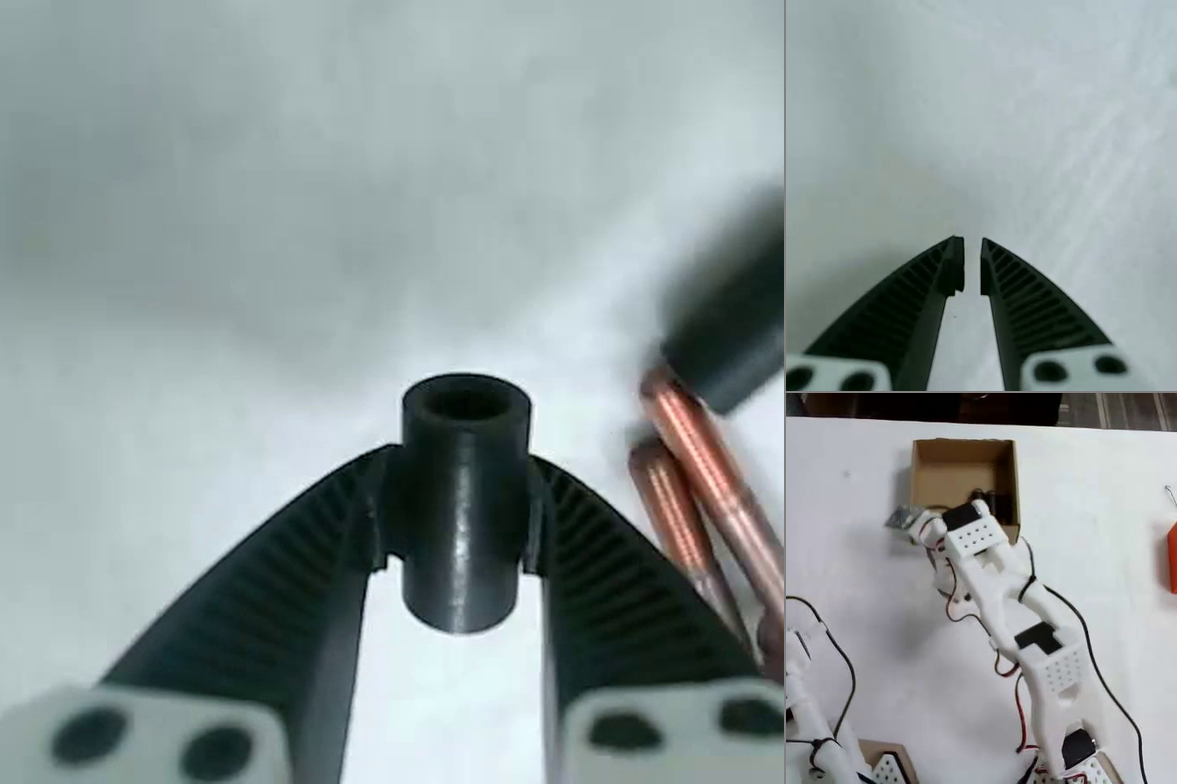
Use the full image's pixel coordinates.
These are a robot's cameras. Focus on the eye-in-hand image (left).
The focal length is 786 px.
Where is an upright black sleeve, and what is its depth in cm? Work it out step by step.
Pixel: (466, 505)
Opposite edges: (453, 375), (453, 634)
Apparent size = 634 - 375 = 259 px
Real size ~ 4.1 cm
Depth = focal length * real size / apparent size = 786 * 4.1 / 259 = 12.4 cm
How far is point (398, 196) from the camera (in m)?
0.132
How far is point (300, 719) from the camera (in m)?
0.079
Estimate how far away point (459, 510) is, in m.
0.118
